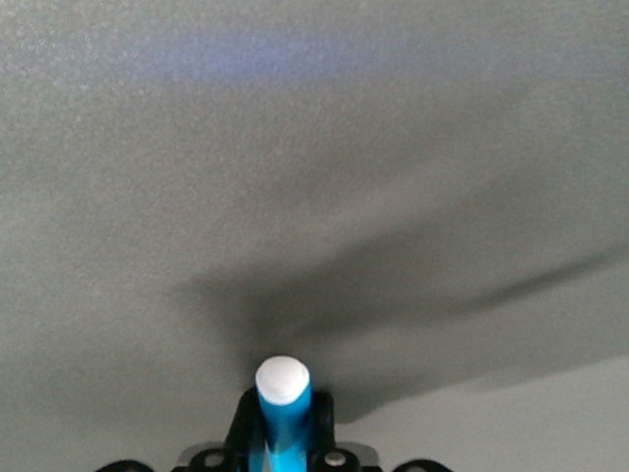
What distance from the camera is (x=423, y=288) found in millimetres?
124

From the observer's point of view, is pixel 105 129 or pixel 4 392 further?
pixel 4 392

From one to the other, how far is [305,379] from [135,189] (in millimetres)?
71

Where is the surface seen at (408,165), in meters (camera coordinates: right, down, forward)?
(0.020, -0.015, 0.103)

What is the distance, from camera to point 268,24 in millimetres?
89

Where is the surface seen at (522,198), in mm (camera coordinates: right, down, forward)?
(47, -8, 111)

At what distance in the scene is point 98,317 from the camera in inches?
5.03

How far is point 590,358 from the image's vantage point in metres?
0.141

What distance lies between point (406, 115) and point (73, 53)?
0.212 ft

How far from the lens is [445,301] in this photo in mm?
126

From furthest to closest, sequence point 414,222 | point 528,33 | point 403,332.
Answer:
point 403,332 > point 414,222 > point 528,33

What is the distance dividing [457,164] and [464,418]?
95 mm

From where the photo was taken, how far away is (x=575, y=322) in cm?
13.2

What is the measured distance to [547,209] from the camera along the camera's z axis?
0.110m

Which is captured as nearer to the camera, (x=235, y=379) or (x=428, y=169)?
(x=428, y=169)

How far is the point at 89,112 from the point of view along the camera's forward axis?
0.097 metres

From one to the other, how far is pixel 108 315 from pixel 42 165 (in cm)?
4.4

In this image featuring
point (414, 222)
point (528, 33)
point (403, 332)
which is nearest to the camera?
point (528, 33)

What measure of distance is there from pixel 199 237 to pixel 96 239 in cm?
2.4

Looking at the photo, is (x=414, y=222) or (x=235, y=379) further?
(x=235, y=379)

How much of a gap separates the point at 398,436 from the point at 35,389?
11.8 centimetres

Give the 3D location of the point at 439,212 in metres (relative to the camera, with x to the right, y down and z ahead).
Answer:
(0.028, -0.005, 0.110)

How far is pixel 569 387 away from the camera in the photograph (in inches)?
5.88
